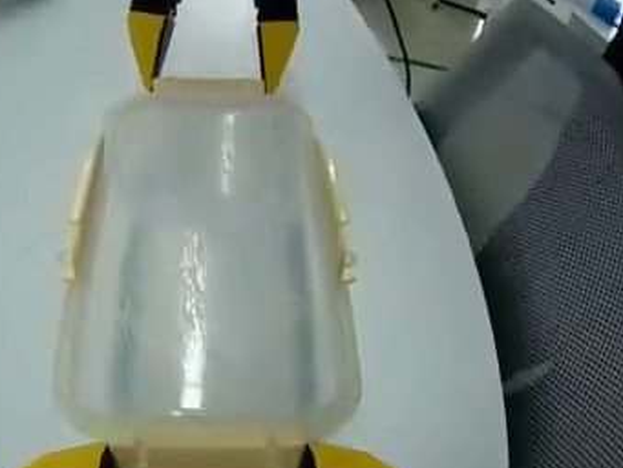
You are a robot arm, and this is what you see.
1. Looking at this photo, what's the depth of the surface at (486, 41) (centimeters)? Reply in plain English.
The camera is separated from the surface at (486, 41) by 31.5cm.
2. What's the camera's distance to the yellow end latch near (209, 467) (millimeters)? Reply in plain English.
Along the camera's viewing axis, the yellow end latch near (209, 467) is 98mm out.
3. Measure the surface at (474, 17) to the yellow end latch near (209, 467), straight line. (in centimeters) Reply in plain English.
The 3D distance between the surface at (474, 17) and the yellow end latch near (209, 467) comes to 409.0cm.
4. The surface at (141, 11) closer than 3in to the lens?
No.
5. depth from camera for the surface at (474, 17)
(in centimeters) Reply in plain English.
Seen from the camera, the surface at (474, 17) lies at a depth of 311.8cm.
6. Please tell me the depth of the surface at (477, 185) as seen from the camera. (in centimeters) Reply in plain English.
Looking through the camera, the surface at (477, 185) is about 33.3cm away.
